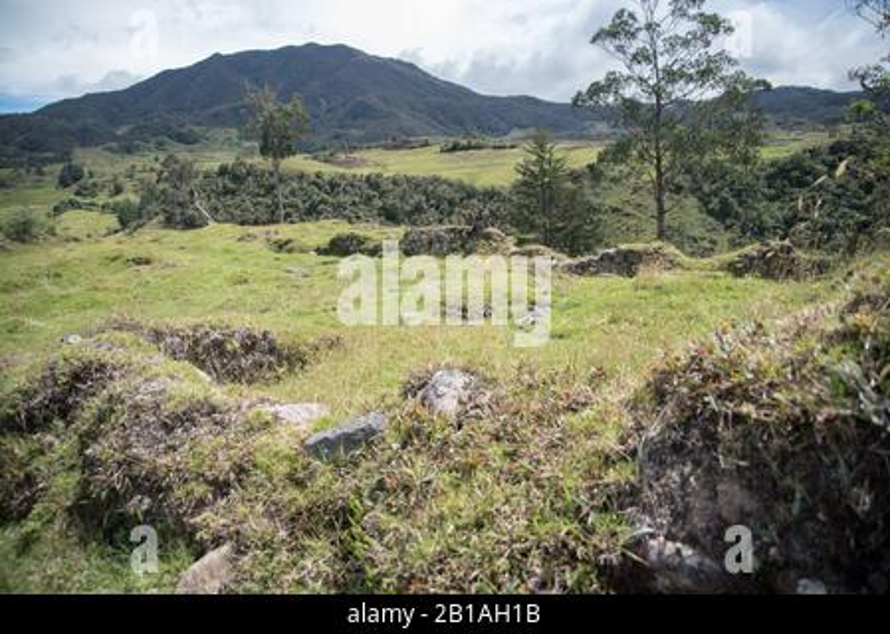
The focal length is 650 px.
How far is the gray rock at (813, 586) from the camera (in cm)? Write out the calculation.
Endpoints: (795, 589), (828, 590)
True size ≈ 23.6 cm
Apparent size = √((828 - 795)² + (590 - 589)²) = 33 px
Distance = focal length · true size / apparent size = 650 · 23.6 / 33 = 464.8 cm
